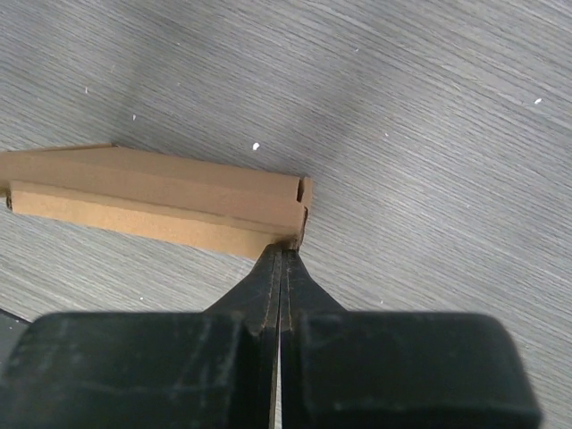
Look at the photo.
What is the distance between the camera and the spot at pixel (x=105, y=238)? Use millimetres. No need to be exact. 241 millimetres.
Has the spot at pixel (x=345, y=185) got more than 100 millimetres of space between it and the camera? Yes.
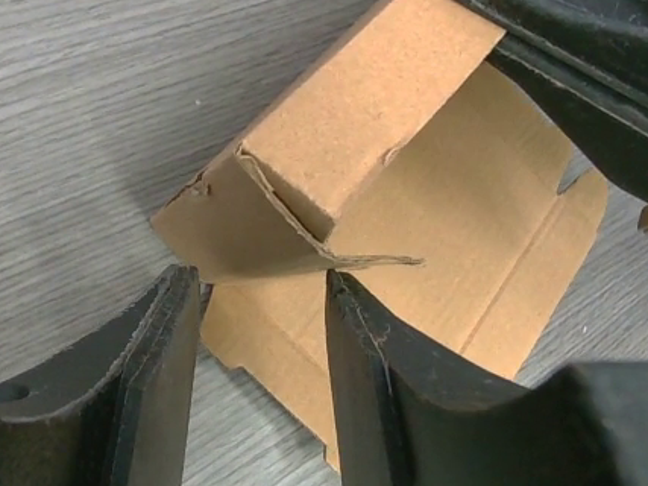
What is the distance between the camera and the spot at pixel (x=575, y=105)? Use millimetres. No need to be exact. 143 millimetres.
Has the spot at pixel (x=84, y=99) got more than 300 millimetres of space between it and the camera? No.
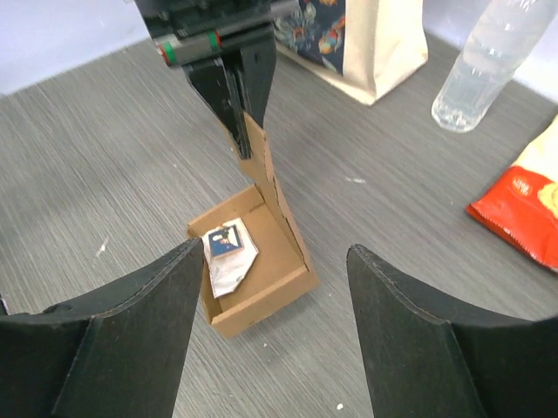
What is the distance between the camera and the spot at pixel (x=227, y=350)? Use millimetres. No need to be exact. 306 millimetres.
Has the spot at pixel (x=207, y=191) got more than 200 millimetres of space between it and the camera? Yes.
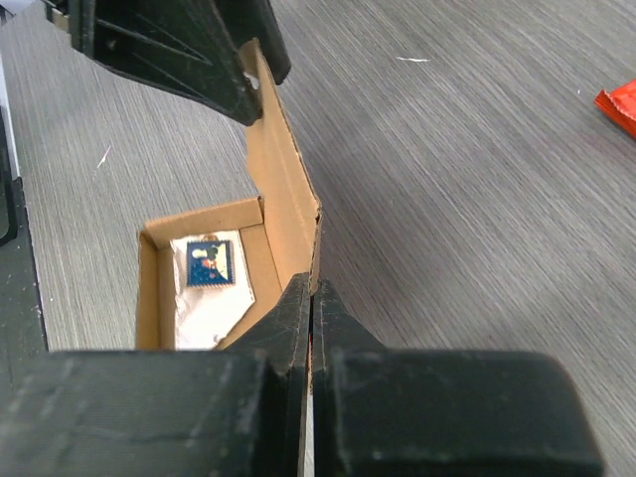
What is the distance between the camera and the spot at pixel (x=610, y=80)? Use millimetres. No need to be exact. 238 millimetres.
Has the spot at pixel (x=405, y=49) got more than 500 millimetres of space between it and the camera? No.
